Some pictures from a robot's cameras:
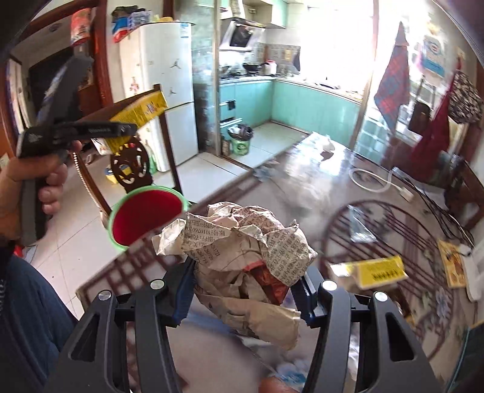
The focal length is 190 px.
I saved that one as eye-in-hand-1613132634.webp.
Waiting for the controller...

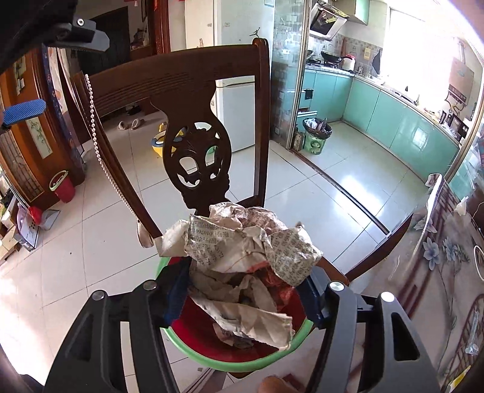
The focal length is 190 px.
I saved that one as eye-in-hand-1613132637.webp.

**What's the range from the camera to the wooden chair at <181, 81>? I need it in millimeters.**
283 mm

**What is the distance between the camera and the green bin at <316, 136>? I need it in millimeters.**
1466 mm

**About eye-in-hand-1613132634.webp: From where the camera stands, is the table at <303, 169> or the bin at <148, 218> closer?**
the table

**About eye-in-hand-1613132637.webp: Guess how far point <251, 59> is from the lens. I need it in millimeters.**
321 mm

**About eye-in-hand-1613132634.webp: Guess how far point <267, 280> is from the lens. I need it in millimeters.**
87 mm

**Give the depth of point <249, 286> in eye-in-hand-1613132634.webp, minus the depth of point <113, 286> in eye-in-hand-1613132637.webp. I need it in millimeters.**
-719 mm

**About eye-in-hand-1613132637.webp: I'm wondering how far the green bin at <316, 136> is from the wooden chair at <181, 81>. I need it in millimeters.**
1453 mm

